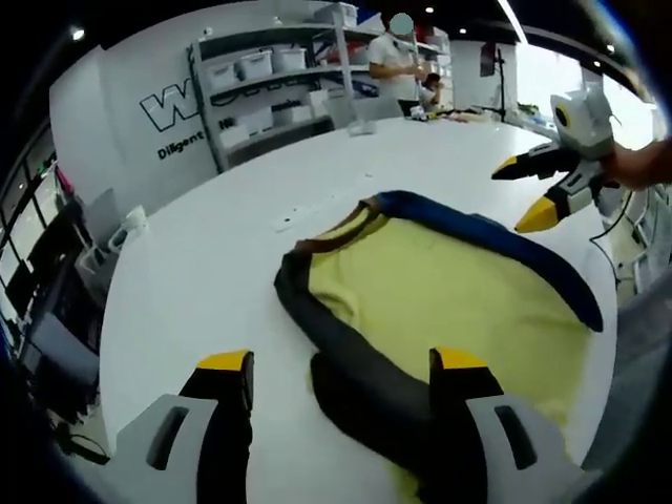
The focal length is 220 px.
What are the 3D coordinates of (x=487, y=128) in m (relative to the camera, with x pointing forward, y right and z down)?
(0.962, 0.880, -0.726)

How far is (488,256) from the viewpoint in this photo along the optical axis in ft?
0.840

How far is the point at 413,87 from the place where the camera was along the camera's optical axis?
125.8cm

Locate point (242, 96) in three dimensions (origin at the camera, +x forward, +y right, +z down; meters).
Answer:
(1.860, -1.087, -1.716)

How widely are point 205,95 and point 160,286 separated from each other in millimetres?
1759

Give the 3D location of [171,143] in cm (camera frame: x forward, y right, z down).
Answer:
(160.8, -173.7, -110.8)

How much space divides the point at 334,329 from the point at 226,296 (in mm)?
178

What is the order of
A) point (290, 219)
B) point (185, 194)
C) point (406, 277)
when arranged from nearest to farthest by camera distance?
point (406, 277) < point (290, 219) < point (185, 194)

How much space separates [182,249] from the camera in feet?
1.279

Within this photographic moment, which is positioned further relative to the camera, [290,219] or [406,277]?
[290,219]

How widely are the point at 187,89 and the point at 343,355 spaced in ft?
8.761

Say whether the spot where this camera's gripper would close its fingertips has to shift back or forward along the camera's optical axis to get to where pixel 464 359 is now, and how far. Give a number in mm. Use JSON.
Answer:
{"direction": "back", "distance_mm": 42}

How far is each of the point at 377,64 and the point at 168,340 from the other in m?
1.824

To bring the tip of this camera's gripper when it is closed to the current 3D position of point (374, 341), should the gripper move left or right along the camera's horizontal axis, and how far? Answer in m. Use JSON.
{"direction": "right", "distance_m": 0.036}

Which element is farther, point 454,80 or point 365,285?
point 454,80

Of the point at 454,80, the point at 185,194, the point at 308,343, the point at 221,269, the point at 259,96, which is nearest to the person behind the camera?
the point at 308,343

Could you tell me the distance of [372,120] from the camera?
1216 millimetres

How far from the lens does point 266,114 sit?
1888 millimetres

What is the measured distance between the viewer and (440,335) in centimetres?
19.4

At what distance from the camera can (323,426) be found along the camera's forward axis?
14.6 cm

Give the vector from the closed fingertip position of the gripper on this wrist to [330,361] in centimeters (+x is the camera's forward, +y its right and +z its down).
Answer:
(4.3, -0.5, 4.1)

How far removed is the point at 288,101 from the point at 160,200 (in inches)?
73.83

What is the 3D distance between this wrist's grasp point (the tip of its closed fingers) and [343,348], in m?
0.055

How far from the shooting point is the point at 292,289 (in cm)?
23.4

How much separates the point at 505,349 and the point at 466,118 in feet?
5.084

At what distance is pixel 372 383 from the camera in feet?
0.462
